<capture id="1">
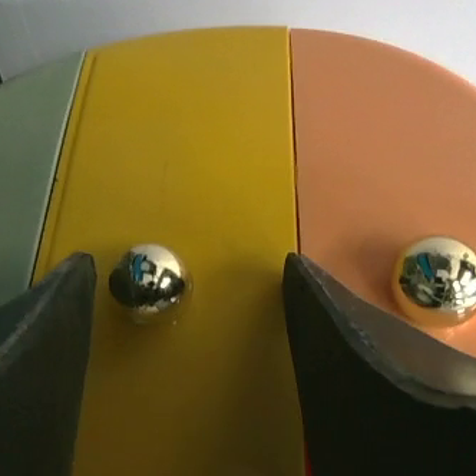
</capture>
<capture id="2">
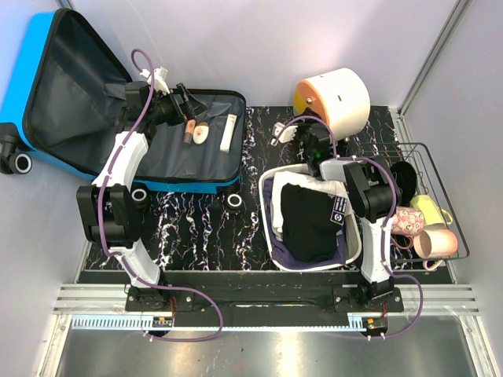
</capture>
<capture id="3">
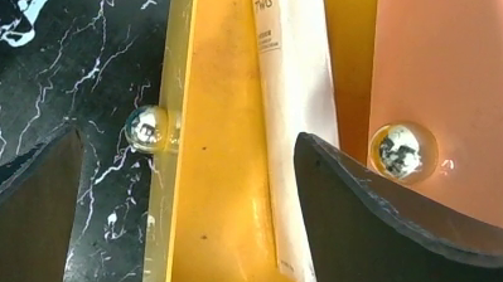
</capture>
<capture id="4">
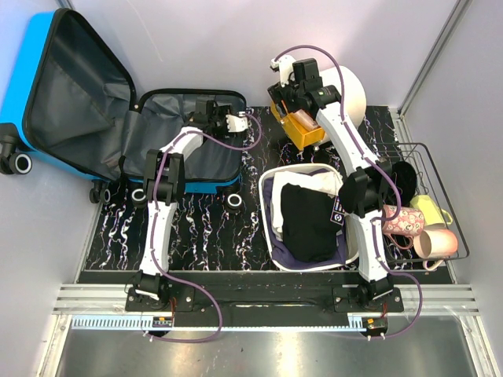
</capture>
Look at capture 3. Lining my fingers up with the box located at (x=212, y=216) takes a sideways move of 13 mm to the right.
